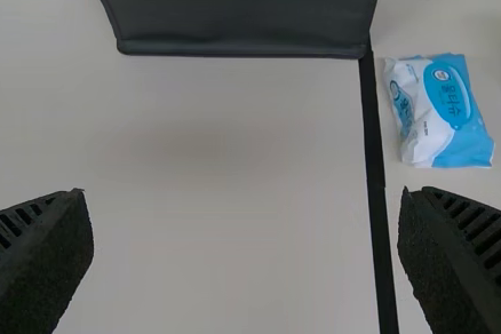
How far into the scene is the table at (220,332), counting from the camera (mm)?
About 406 millimetres.

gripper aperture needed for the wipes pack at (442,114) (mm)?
About 84 millimetres.

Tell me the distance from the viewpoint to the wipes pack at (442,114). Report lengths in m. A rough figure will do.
About 0.44 metres.

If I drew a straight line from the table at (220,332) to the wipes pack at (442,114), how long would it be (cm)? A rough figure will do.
About 30 centimetres.

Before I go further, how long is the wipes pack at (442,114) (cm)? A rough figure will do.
About 12 centimetres.

